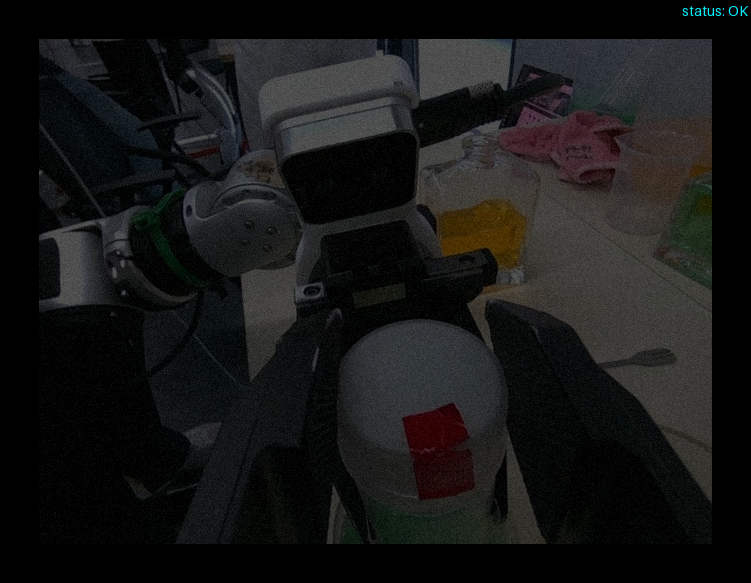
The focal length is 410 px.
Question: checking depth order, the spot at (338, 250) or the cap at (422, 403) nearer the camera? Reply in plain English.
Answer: Closer: the cap at (422, 403)

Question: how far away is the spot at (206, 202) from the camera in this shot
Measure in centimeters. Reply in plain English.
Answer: Close to 23.3 cm.

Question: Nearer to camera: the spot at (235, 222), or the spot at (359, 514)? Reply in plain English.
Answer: That's the spot at (359, 514).

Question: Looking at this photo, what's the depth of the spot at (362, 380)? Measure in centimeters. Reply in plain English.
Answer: I'd estimate 9.0 cm.

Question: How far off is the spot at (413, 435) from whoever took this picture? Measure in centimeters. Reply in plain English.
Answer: It's about 7.9 cm away.

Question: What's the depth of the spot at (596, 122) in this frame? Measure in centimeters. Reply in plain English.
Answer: 58.7 cm or so.

